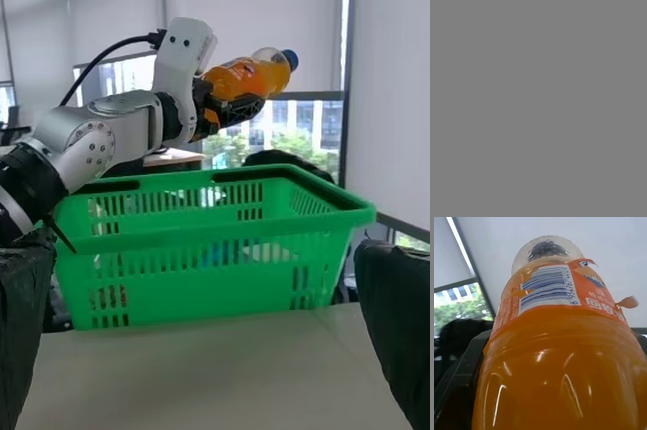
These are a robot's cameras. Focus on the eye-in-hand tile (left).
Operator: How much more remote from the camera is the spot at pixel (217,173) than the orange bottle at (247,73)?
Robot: ~302 mm
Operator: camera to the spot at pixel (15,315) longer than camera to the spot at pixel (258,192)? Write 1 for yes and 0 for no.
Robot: 0
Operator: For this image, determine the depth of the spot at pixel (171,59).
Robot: ~392 mm
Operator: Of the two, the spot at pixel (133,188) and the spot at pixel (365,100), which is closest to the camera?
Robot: the spot at pixel (133,188)
